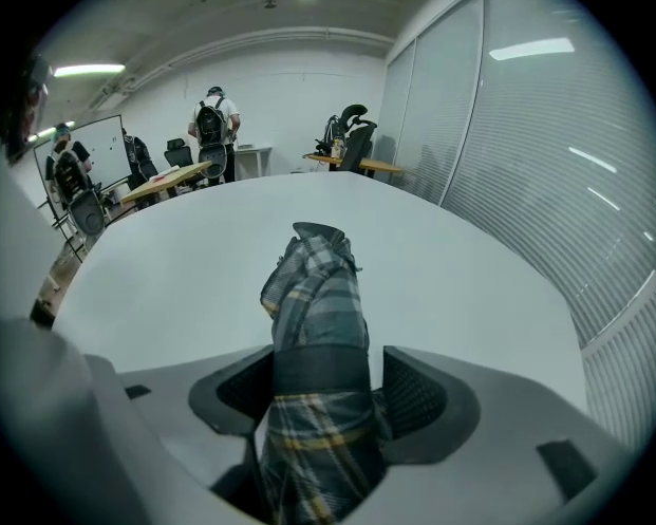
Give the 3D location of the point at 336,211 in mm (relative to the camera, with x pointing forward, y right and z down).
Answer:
(313, 17, -102)

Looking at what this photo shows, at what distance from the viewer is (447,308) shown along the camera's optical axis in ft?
0.488

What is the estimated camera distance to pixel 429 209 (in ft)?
1.309

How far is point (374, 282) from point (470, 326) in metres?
0.121

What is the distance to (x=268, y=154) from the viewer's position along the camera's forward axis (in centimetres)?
237.2

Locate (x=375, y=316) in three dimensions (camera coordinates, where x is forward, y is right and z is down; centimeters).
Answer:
(13.8, 4.3, 4.9)

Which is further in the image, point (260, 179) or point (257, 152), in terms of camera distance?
point (257, 152)

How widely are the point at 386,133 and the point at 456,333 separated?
7.982 feet

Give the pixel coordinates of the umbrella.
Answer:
[314, 292]

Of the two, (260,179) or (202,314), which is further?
(260,179)

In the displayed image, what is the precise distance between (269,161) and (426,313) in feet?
10.327

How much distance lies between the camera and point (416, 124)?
1.040 metres

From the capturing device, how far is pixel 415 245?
24.2cm

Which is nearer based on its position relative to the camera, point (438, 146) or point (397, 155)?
point (438, 146)

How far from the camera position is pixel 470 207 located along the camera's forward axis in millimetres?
647

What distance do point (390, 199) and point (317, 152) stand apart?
1258mm

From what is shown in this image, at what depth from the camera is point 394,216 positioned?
1.076ft

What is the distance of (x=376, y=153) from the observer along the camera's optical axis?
6.693 feet
